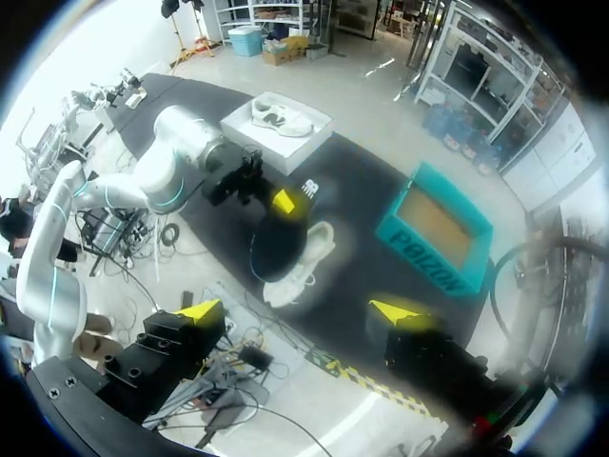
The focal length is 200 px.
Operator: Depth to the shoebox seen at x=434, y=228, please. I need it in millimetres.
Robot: Its depth is about 645 mm.
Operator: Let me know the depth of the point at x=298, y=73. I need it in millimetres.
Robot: I'd estimate 2237 mm.
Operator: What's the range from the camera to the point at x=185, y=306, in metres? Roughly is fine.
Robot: I'd say 1.27 m.
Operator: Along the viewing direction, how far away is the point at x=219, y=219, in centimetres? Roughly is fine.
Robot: About 68 cm.
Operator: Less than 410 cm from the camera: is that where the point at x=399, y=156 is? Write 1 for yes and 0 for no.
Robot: 1
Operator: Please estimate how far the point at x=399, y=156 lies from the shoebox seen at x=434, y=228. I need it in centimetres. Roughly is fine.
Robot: About 138 cm.
